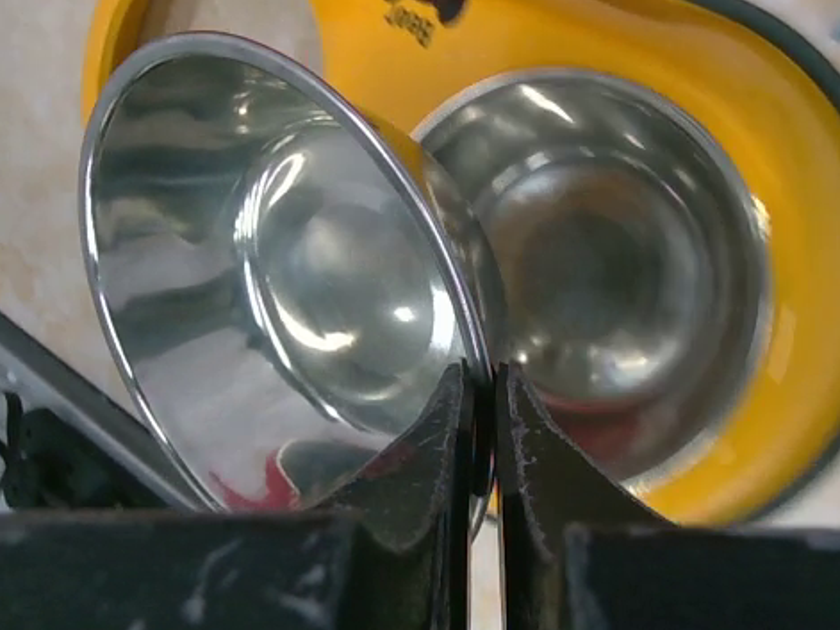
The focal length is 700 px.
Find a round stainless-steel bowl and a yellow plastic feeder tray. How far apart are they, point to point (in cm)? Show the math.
Round stainless-steel bowl: pixel (617, 215), depth ≈ 25.2 cm
Yellow plastic feeder tray: pixel (420, 24), depth ≈ 23.6 cm
Offset in the image plane ≈ 9.4 cm
Depth offset = 25.2 - 23.6 = 1.6 cm
Total distance = √(offset in the image plane² + depth offset²) = √(9.4² + 1.6²) = 9.5 cm
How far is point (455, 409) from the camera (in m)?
0.113
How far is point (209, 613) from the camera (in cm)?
3.2
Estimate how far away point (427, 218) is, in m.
0.130
